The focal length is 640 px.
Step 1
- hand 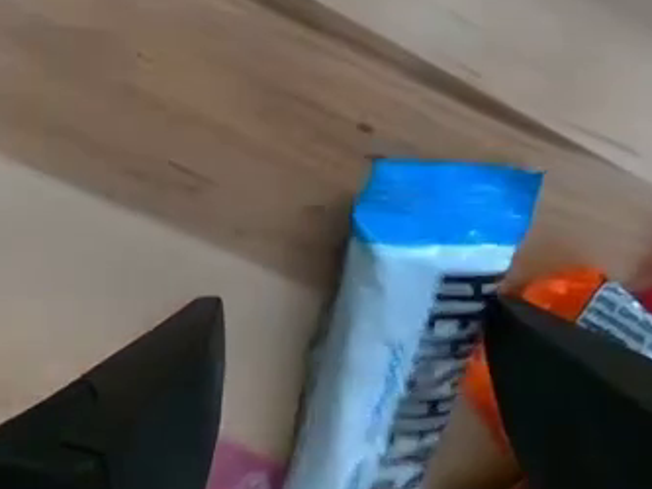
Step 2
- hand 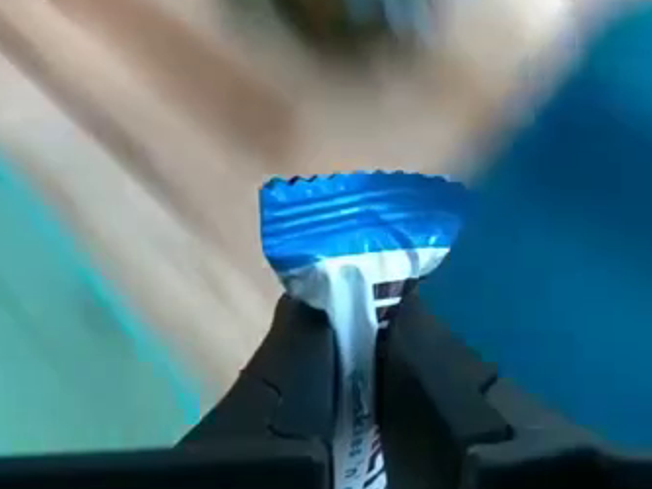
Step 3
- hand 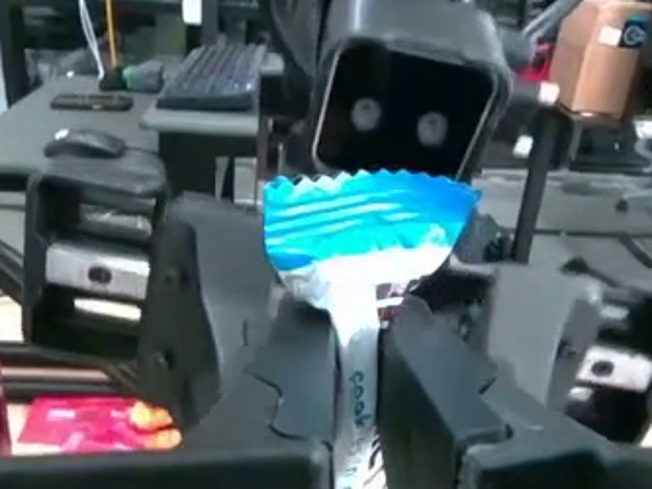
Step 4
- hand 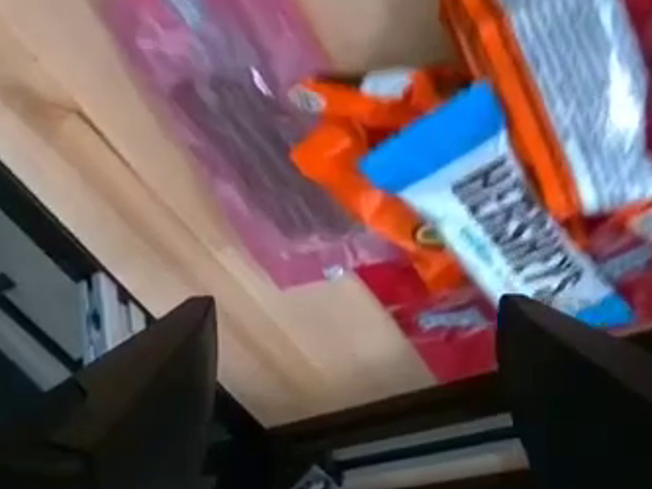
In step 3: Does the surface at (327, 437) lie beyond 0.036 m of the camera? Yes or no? yes
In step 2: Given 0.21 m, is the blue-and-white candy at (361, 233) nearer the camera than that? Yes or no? yes
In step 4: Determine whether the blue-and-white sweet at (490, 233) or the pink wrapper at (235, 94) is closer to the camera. It looks like the blue-and-white sweet is nearer.
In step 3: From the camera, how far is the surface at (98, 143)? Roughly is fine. Around 1.01 m.
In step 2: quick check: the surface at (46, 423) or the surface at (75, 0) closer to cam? The surface at (46, 423), I think.
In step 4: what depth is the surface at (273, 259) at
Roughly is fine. 0.23 m.
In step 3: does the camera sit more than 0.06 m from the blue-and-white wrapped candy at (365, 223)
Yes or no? yes
